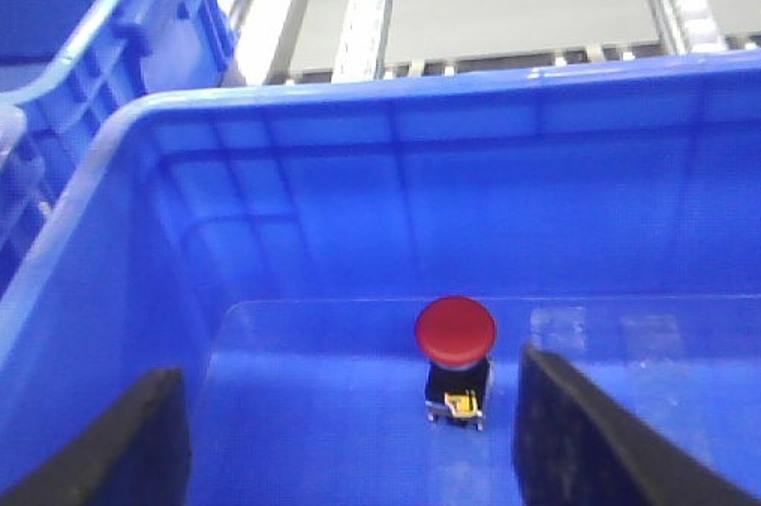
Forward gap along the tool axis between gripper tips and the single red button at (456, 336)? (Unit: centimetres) About 21.1 cm along the axis.
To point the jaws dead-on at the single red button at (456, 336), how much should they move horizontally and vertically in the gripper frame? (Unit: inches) You'd move 2.1 in to the right and 4.3 in down.
